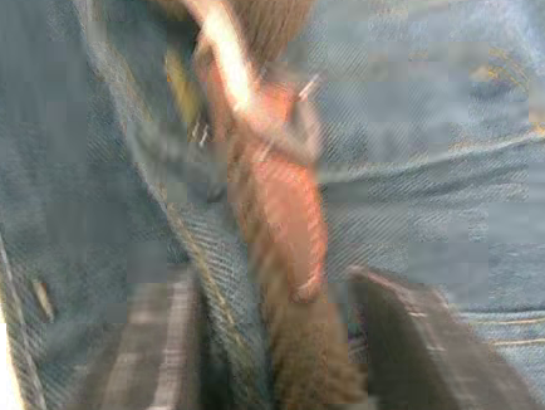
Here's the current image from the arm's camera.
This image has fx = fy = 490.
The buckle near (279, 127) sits 10.4 cm from the camera.
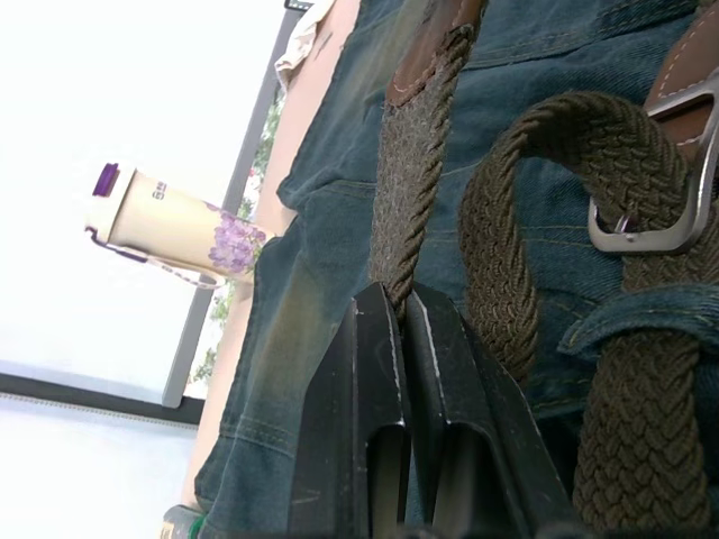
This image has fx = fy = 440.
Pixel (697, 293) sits 8.9 cm from the camera.
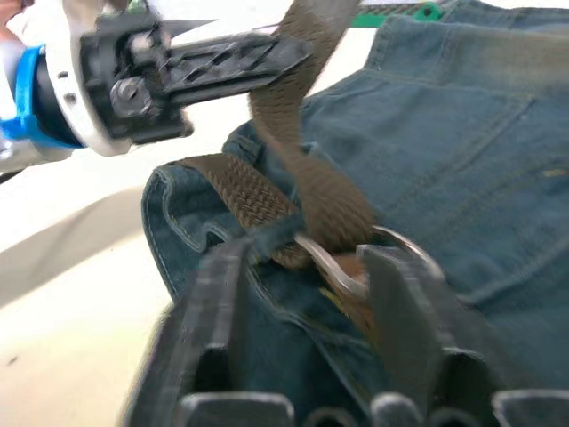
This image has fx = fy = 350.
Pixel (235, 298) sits 6.9 cm from the camera.
